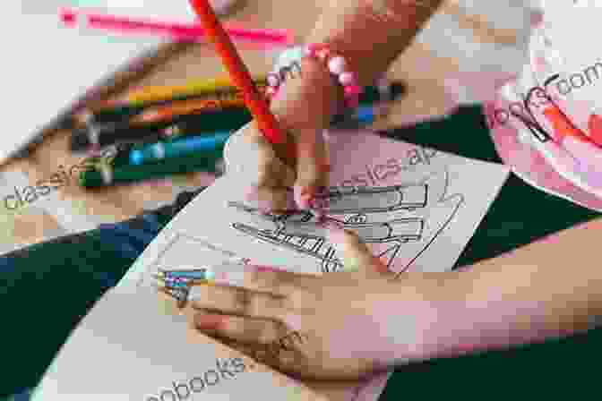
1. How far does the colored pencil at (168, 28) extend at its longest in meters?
About 0.165 meters
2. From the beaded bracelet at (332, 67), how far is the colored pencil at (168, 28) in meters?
About 0.215 meters
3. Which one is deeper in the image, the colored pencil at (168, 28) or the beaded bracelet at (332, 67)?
The colored pencil
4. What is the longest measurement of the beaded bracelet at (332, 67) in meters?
About 0.048 meters
